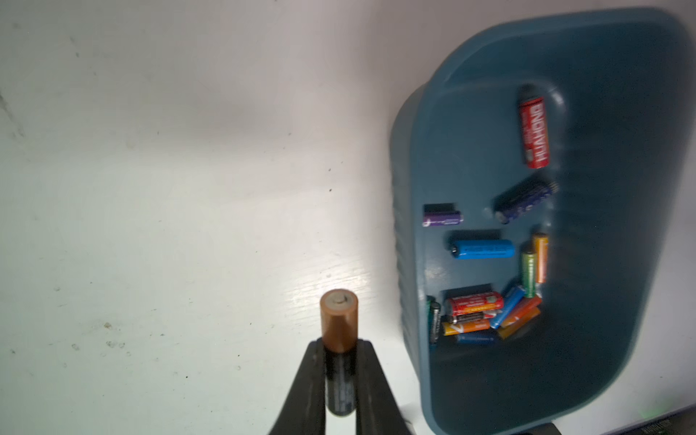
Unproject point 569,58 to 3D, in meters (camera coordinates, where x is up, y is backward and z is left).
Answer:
(0.095, -0.159, -0.147)

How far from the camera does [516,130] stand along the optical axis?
182 mm

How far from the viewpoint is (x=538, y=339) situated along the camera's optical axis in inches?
8.85

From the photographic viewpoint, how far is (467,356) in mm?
224

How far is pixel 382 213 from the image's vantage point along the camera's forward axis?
185mm

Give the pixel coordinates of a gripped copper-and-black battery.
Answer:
(339,317)

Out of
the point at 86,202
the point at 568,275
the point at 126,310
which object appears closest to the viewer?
the point at 86,202

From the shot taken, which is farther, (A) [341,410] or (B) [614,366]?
(B) [614,366]

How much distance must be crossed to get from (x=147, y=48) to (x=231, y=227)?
0.346 feet

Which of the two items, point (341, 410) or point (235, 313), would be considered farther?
point (235, 313)

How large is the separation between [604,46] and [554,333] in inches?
8.31

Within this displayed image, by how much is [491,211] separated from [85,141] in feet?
0.92

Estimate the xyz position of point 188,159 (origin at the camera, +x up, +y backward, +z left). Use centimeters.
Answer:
(3.2, -15.3, 9.9)

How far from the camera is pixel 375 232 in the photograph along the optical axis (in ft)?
0.62

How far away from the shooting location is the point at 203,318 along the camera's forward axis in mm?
184

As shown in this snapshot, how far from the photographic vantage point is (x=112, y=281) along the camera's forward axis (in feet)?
0.54

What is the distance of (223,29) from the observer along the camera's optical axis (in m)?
0.14

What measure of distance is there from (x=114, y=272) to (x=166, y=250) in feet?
0.12
